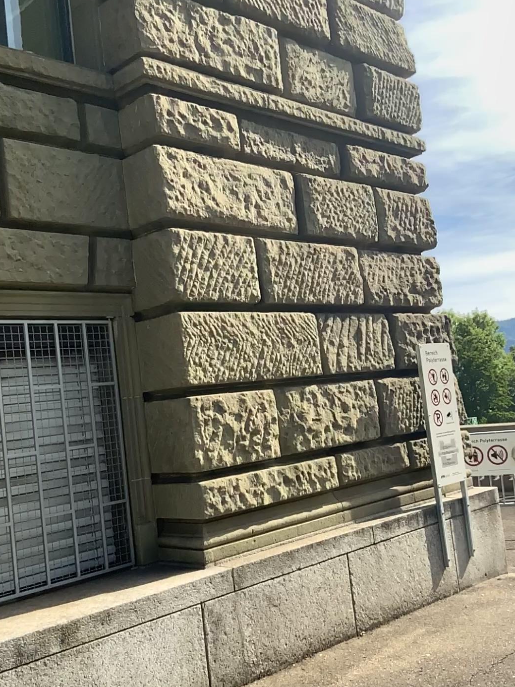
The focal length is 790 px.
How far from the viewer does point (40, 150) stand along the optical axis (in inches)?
178

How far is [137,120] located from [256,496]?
242 cm

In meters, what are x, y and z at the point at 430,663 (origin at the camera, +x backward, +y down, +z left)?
(-4.40, 1.78, -0.96)

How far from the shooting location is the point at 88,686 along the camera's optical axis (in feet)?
12.2

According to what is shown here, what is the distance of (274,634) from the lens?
183 inches

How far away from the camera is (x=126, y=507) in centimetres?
491

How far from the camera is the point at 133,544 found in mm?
4872

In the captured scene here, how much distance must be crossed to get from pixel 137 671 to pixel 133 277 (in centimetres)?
224

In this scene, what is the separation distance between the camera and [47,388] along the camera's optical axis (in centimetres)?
464

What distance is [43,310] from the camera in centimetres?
453

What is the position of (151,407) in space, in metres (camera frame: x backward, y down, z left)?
(-4.82, 0.39, 0.64)

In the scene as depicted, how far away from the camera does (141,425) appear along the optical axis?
4.85 m

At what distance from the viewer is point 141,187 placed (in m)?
4.85

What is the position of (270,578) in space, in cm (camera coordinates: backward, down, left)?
(-466, 139, -8)

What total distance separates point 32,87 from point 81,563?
277 cm
